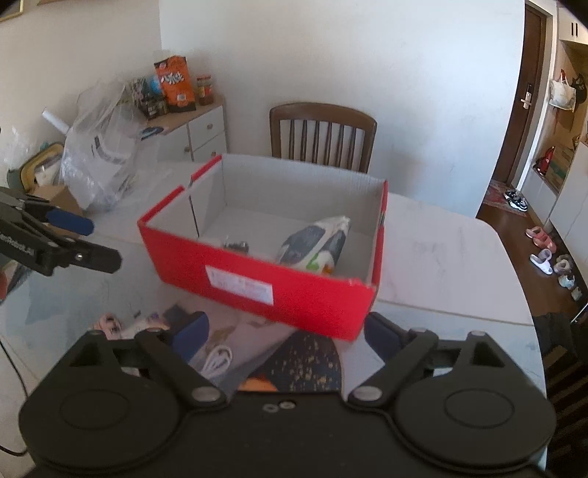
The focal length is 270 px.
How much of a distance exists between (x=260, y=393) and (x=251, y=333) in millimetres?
269

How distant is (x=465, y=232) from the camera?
18.12 inches

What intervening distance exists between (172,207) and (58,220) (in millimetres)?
174

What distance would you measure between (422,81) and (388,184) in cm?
51.4

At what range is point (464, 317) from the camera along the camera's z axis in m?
0.322

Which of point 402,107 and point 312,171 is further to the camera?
point 402,107

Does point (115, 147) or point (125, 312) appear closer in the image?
point (125, 312)

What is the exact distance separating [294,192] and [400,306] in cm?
24.2

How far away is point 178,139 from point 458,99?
43.77 inches

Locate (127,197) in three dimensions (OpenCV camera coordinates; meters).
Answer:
(-0.358, -0.121, 0.526)

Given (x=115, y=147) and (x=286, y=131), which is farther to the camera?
(x=286, y=131)

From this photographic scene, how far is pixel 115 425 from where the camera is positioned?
1.54 inches

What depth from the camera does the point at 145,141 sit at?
0.629 meters

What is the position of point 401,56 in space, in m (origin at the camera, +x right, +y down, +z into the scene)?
(0.436, -0.752, 0.787)

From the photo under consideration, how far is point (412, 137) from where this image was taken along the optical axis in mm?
1005

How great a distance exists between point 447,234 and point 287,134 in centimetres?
89.7

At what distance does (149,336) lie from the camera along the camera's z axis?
81 millimetres

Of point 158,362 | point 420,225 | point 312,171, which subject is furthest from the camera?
point 420,225

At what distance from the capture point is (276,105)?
1088mm

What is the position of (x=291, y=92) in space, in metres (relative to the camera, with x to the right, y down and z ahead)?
(0.015, -0.681, 1.029)

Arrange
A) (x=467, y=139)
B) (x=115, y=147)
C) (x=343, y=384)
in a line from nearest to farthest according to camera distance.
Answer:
(x=343, y=384)
(x=115, y=147)
(x=467, y=139)

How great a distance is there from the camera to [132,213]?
19.68 inches

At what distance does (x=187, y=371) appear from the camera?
6.4 centimetres
